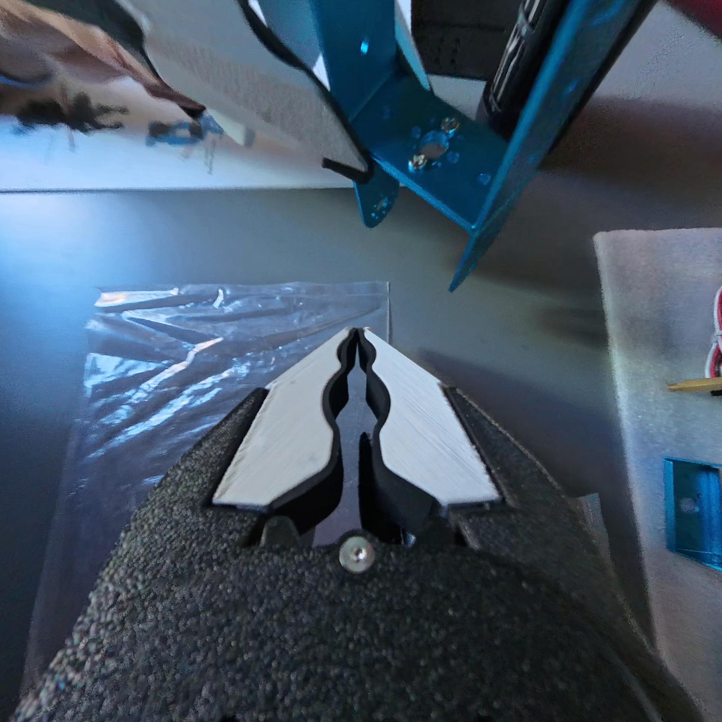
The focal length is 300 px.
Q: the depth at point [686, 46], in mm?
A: About 197 mm from the camera.
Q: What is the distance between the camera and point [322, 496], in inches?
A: Roughly 2.8 in from the viewpoint.
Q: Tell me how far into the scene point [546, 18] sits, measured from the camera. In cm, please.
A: The depth is 13.1 cm.
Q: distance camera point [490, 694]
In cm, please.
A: Depth: 3.8 cm.
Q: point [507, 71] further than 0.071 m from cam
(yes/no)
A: yes
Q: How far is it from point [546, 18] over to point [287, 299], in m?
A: It's about 0.174 m.
